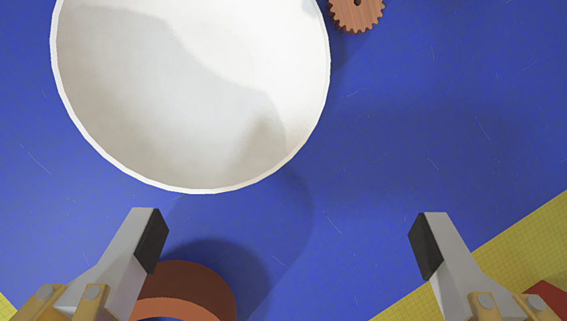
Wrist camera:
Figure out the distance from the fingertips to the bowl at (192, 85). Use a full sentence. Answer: From the end effector fingertips to the bowl at (192, 85) it is 133 millimeters.
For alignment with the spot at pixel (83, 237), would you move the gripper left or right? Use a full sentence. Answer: With respect to the fingers, the spot at pixel (83, 237) is located on the left.
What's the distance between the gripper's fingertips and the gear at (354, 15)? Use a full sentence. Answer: The gear at (354, 15) is located 168 millimeters from the end effector's fingertips.
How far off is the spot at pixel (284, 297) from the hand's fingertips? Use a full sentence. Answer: From the fingertips, the distance to the spot at pixel (284, 297) comes to 153 millimeters.
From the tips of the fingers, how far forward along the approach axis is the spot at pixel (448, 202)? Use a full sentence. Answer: Looking down the gripper's axis, the fingertips are behind the spot at pixel (448, 202) by 95 millimeters.
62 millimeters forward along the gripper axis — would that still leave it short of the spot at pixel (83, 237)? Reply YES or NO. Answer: NO.
